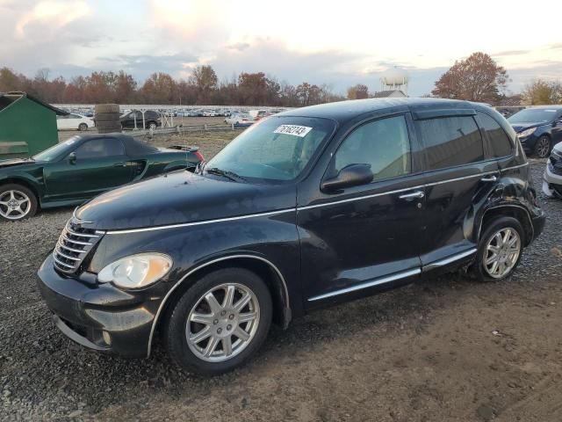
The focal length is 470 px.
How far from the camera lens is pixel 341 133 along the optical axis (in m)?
3.75

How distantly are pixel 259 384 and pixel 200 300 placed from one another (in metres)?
0.72

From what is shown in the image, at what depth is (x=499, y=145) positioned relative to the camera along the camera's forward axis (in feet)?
15.5

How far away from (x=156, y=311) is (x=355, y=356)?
153 centimetres

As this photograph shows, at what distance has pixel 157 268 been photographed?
2955 millimetres

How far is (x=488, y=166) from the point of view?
4.55m

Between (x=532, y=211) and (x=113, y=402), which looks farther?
(x=532, y=211)

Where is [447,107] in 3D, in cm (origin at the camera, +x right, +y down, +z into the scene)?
(158, -98, 445)

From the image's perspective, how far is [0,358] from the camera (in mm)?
3537

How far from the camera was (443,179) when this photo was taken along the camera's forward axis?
4172 millimetres

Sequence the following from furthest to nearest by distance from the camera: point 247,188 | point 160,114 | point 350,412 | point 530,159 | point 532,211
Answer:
point 160,114 > point 530,159 > point 532,211 > point 247,188 > point 350,412

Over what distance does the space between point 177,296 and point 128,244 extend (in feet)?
1.51

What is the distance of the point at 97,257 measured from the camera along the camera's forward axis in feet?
10.1

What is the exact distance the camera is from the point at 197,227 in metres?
3.12

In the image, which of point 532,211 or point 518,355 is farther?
point 532,211

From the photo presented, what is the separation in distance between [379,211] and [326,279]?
715 millimetres

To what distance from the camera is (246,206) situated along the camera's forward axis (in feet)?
10.8

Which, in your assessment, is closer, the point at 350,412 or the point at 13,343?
the point at 350,412

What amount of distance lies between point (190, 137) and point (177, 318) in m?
24.0

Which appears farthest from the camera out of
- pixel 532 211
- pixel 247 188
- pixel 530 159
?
pixel 530 159

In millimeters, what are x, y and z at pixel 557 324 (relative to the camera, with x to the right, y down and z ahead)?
(2363, 973, 4012)

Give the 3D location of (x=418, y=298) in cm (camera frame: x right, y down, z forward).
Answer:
(133, 85, 455)

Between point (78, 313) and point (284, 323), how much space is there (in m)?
1.41
